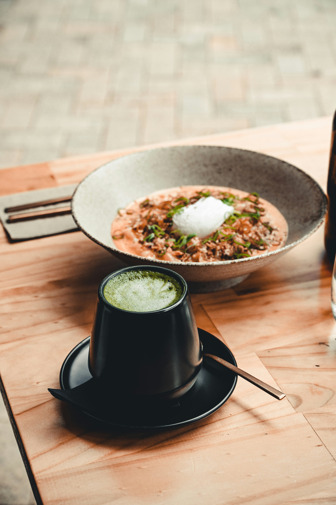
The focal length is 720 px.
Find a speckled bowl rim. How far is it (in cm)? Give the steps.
Location: (204, 263)
Edges: (75, 218), (326, 210)
Size in pixels = sqrt((326 - 75)**2 + (218 - 210)**2) = 251 px
Actual size ~ 22.6 cm
Depth = focal length * actual size / size in pixels = 720 * 22.6 / 251 = 64.8 cm
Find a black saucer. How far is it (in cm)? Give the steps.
Location: (175, 413)
Edges: (62, 389), (234, 387)
Size in pixels = sqrt((234 - 62)**2 + (389 - 387)**2) = 172 px
Actual size ~ 13.5 cm
Depth = focal length * actual size / size in pixels = 720 * 13.5 / 172 = 56.5 cm
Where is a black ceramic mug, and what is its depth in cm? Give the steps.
Location: (146, 345)
Edges: (94, 317), (197, 372)
Size in pixels = sqrt((197 - 94)**2 + (372 - 317)**2) = 117 px
Actual size ~ 8.6 cm
Depth = focal length * actual size / size in pixels = 720 * 8.6 / 117 = 52.9 cm
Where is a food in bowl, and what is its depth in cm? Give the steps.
Location: (199, 225)
Edges: (111, 226), (287, 225)
Size in pixels = sqrt((287 - 111)**2 + (226 - 225)**2) = 176 px
Actual size ~ 18.4 cm
Depth = focal length * actual size / size in pixels = 720 * 18.4 / 176 = 75.3 cm
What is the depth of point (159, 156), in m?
0.86
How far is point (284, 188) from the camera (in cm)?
80.6
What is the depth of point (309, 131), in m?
1.08
